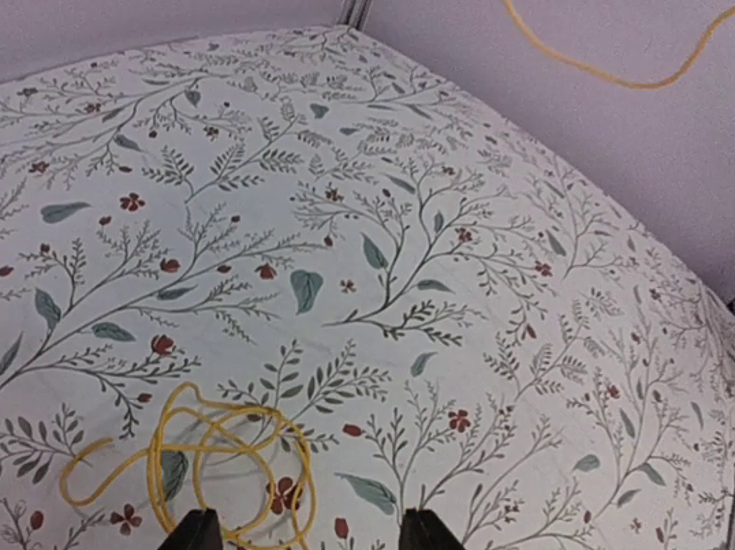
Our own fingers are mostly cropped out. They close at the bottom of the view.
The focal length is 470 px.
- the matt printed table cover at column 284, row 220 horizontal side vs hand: left
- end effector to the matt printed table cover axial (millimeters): 234
